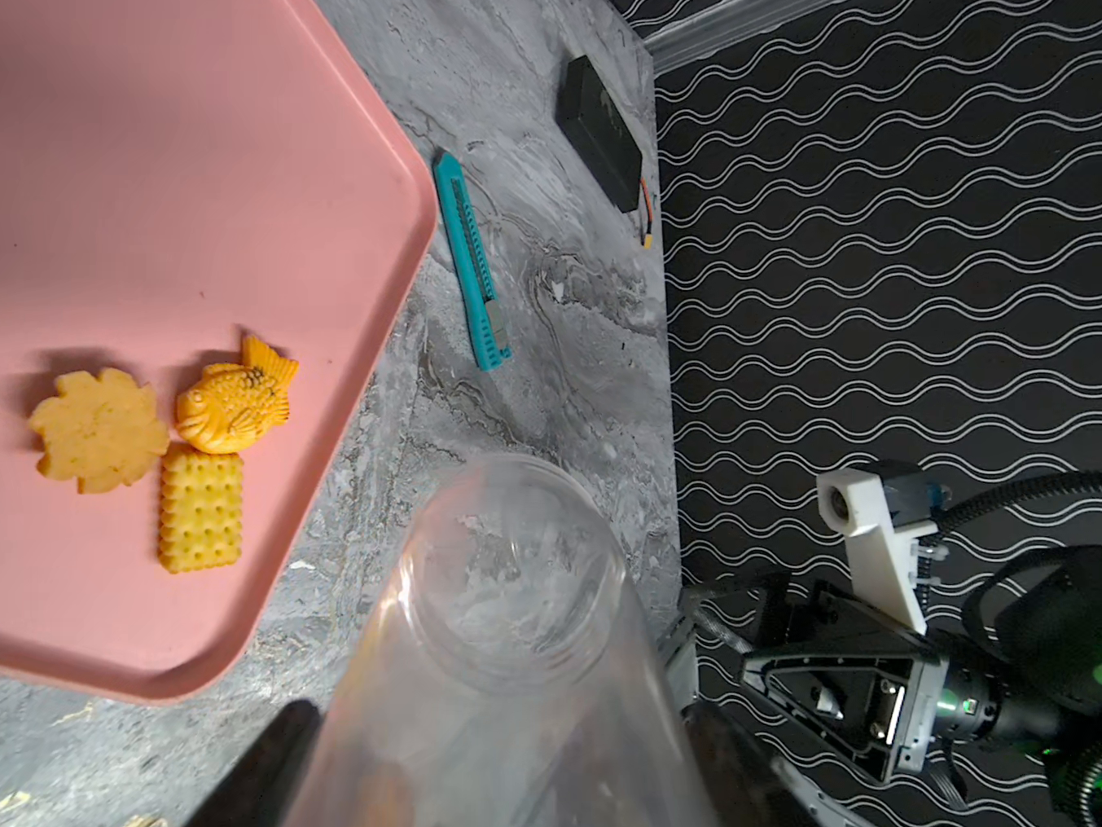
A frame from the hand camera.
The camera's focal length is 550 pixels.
* **camera range to the dotted rectangle:** 23.1 cm
* **the fish range from camera:** 23.9 cm
* **Euclidean distance the flower at [100, 433] to the dotted rectangle at [200, 512]:** 4.7 cm
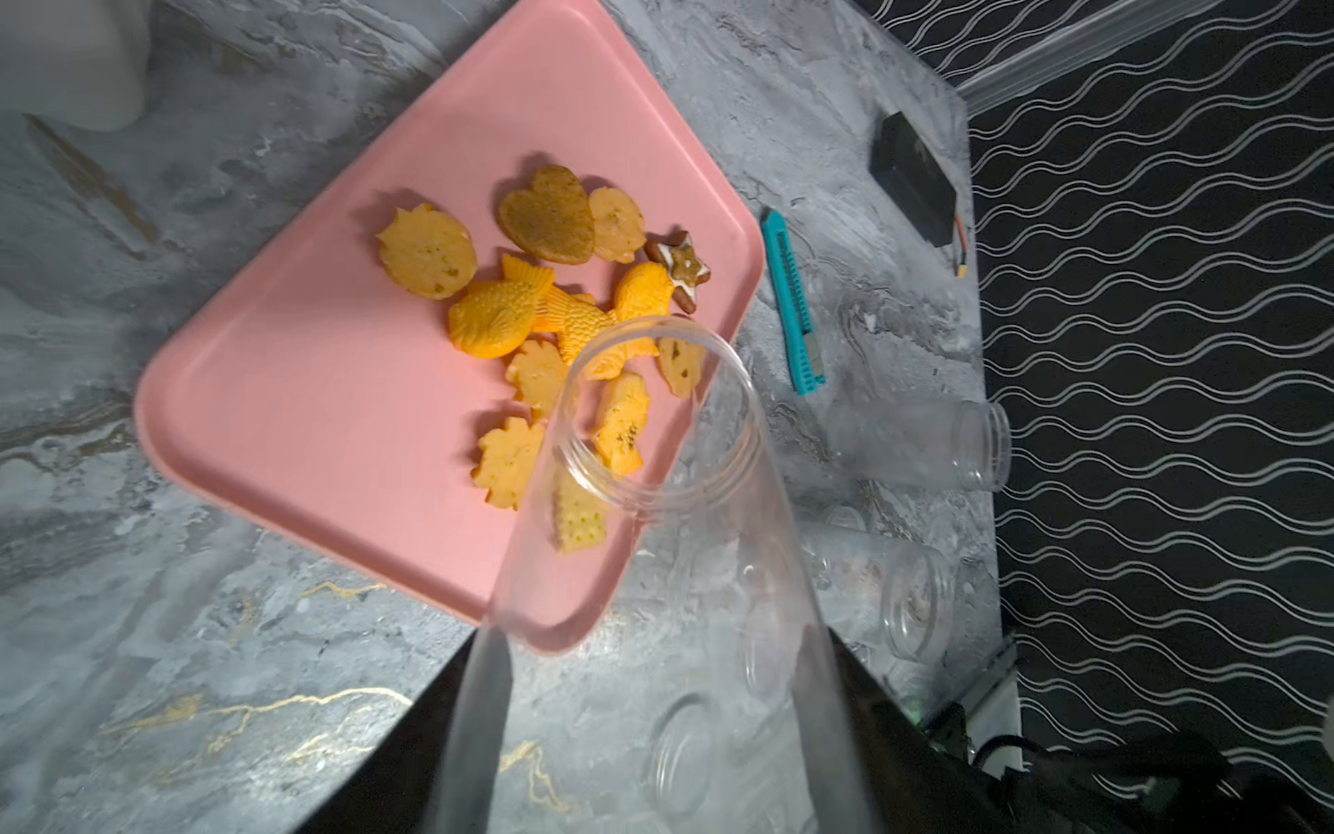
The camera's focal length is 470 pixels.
* **camera range to the cookies:** 22.5 cm
* **the pink tray range from camera:** 19.5 cm
* **Euclidean distance the cookies at [497, 318] to the pink tray at [304, 376]:** 8.2 cm
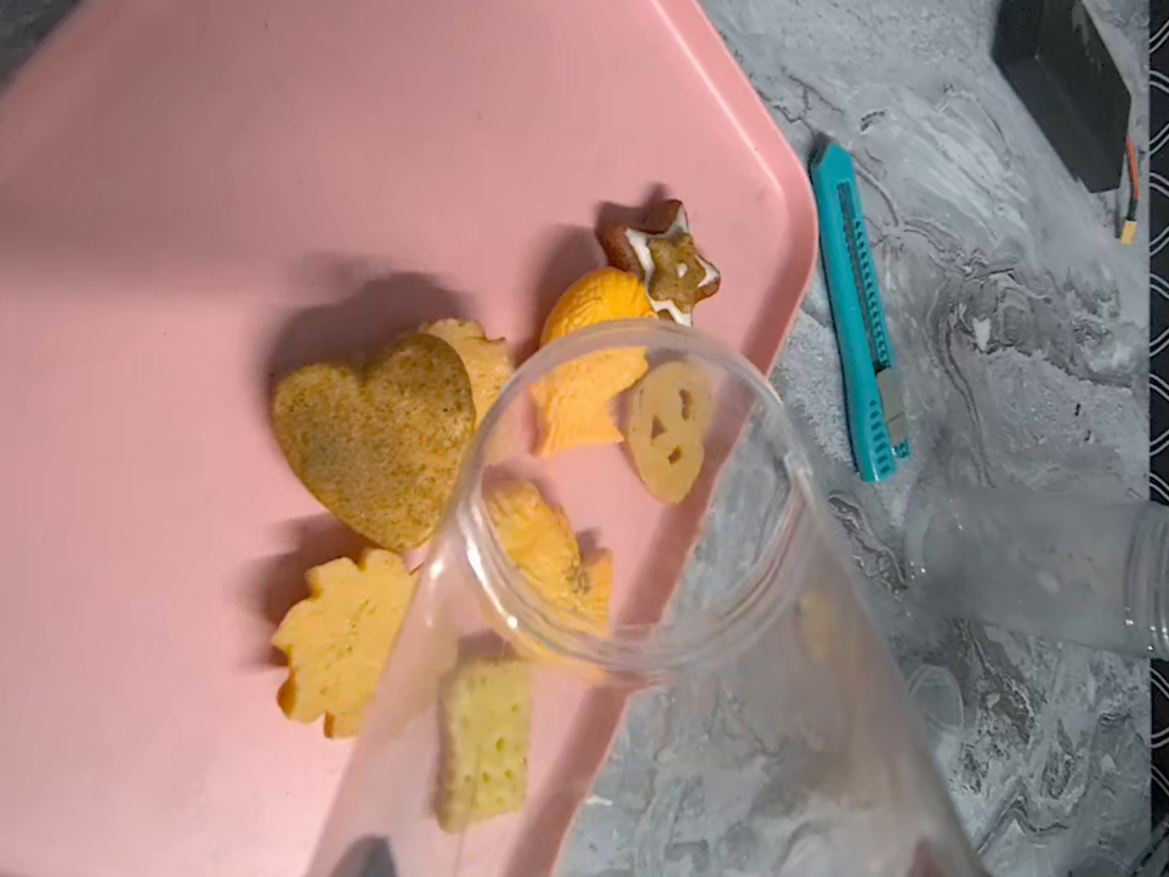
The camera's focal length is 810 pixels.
* **camera range to the orange flower:** 20.6 cm
* **the brown heart range from camera:** 20.3 cm
* **Euclidean distance the iced brown star at [668, 259] to the brown heart at [378, 454]:** 11.7 cm
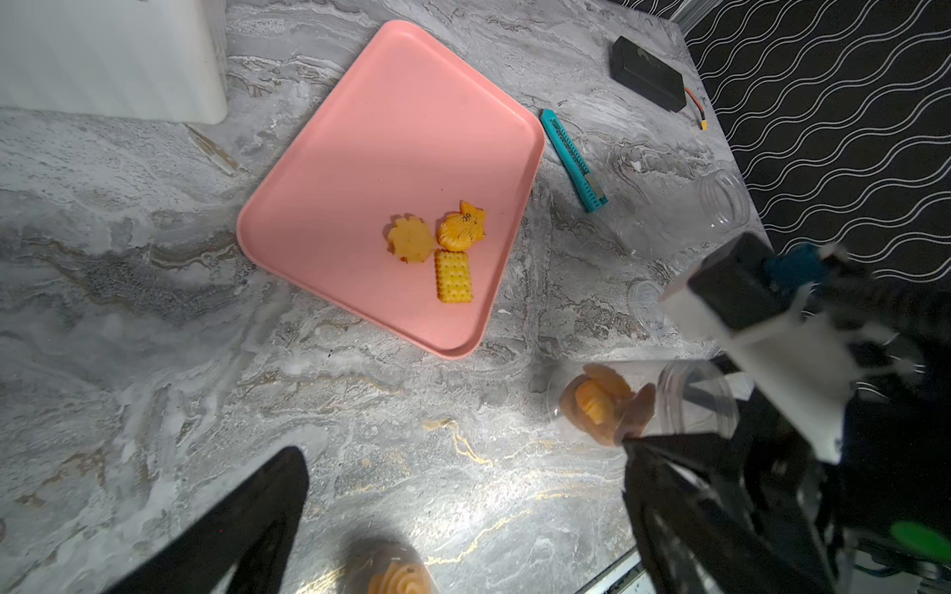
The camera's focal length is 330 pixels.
* **camera range to the pink tray:** 32.5 cm
